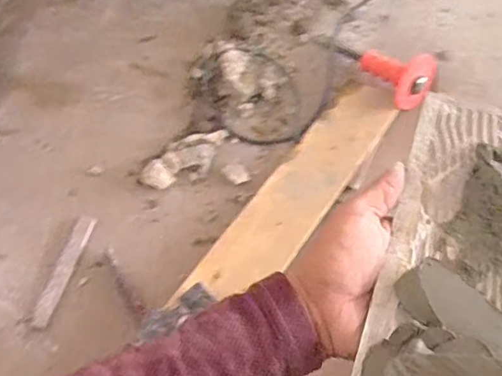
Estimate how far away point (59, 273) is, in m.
0.622
